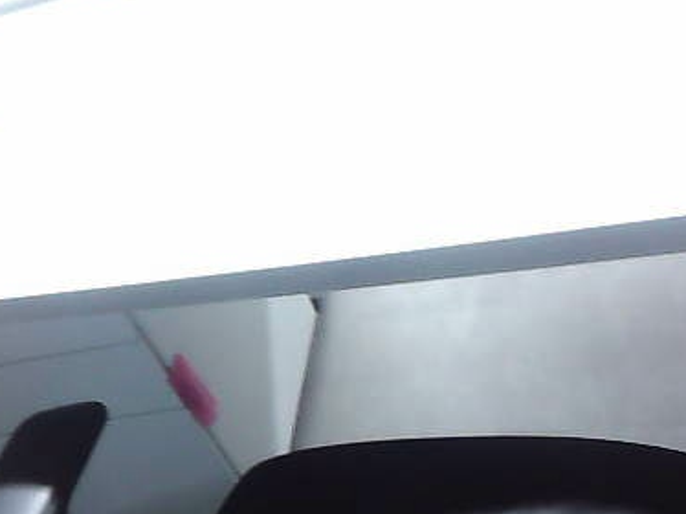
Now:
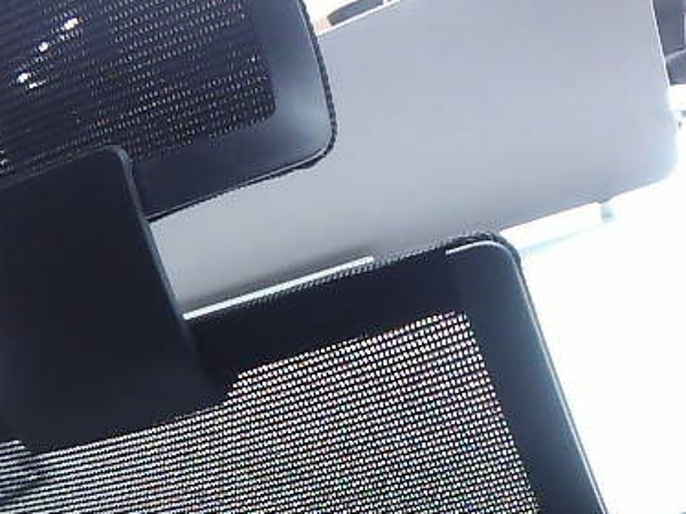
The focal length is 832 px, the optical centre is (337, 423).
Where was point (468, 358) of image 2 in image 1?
out of view
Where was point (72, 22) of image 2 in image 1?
out of view
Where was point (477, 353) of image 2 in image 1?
out of view
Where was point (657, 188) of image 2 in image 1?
out of view
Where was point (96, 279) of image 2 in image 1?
out of view
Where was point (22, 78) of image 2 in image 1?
out of view
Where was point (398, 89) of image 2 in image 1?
out of view
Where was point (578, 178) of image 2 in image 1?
out of view
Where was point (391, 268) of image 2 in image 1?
out of view
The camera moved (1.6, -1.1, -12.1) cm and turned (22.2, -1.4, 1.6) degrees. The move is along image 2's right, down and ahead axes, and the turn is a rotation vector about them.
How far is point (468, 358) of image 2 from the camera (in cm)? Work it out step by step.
Match in image 1: out of view, so can't triangulate
Estimated depth ≈ 44.8 cm
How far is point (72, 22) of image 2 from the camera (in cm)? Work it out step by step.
Match in image 1: out of view, so can't triangulate
Estimated depth ≈ 45.1 cm
